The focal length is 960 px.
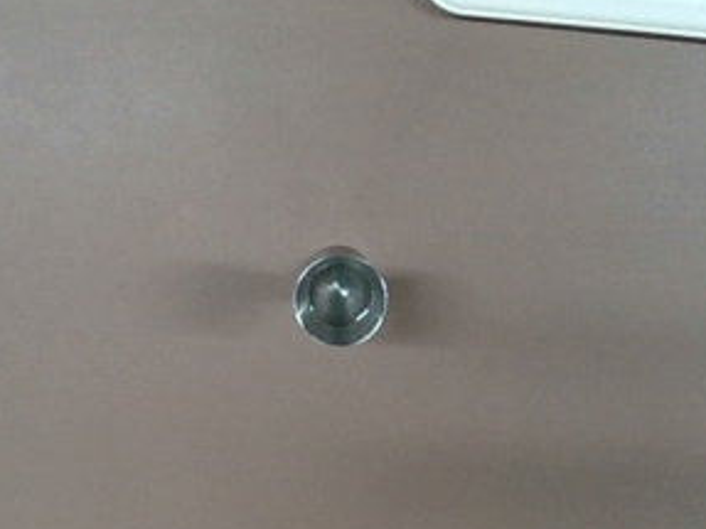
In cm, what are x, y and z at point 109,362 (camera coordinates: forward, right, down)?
(59.8, -15.6, 6.3)

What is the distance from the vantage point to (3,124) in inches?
22.95

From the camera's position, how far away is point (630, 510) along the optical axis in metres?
0.621

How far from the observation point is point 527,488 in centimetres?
61.6

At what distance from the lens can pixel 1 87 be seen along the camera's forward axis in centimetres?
58.1

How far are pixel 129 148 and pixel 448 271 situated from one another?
21.2 centimetres

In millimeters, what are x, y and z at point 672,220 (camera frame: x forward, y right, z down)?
(606, 195, -26)

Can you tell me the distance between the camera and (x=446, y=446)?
612 millimetres

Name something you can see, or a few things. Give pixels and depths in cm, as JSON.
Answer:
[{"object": "jigger", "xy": [340, 298], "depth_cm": 48.4}]

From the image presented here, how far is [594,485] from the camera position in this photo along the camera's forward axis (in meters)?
0.618

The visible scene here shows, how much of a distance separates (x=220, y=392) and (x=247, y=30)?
224mm

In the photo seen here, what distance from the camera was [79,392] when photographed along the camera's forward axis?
0.599 m

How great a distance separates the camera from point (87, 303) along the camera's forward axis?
1.950 ft

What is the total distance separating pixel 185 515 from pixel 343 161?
250 millimetres

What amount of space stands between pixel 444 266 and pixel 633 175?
127 millimetres

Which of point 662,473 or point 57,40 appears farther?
point 662,473
